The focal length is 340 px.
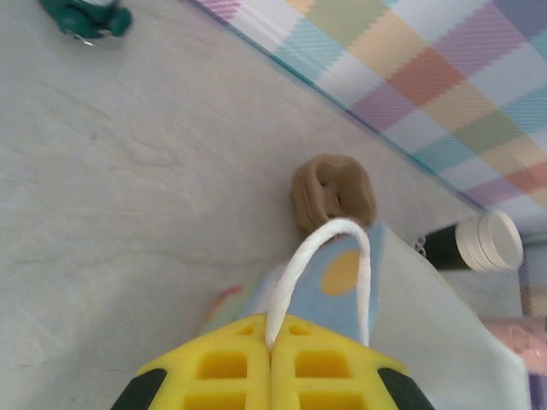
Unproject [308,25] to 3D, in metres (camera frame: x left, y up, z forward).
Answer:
(-0.061, 0.281, 0.517)

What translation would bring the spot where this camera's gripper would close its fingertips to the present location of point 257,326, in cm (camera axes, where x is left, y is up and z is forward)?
(0.3, 0.6, -1.2)

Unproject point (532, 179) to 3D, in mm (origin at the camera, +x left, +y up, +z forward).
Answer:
(-544, 54, 685)

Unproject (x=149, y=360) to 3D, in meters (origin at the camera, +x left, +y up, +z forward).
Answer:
(0.121, -0.156, 0.336)

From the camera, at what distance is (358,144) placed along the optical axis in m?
0.607

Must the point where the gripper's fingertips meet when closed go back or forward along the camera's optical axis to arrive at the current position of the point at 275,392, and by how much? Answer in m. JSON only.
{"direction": "back", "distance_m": 0.037}

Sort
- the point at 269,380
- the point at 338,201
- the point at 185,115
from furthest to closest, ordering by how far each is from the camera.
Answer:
1. the point at 338,201
2. the point at 185,115
3. the point at 269,380

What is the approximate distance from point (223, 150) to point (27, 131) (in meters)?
0.219

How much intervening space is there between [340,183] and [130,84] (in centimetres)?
30.5

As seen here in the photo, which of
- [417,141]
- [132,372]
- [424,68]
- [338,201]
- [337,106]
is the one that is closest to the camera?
[132,372]

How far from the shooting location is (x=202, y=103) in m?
0.461

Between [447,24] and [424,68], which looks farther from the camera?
[424,68]

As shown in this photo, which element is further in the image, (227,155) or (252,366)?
(227,155)

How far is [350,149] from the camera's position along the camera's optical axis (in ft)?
1.940

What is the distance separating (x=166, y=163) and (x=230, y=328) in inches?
14.04

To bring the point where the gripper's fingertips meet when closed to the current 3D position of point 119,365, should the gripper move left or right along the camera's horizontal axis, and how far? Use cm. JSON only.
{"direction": "left", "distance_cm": 14.5}

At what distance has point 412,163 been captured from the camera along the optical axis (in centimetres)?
69.5

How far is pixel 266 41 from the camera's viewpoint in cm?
55.8

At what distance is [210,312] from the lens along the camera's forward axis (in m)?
0.382

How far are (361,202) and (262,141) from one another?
0.166 metres

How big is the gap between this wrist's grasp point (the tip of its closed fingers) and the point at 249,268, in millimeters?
335

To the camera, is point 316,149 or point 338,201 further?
point 316,149

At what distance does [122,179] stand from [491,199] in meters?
0.784

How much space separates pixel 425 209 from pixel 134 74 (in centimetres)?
55.6

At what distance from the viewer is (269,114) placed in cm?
51.8

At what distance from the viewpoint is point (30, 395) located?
11.14 inches

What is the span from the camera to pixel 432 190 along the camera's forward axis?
0.685 meters
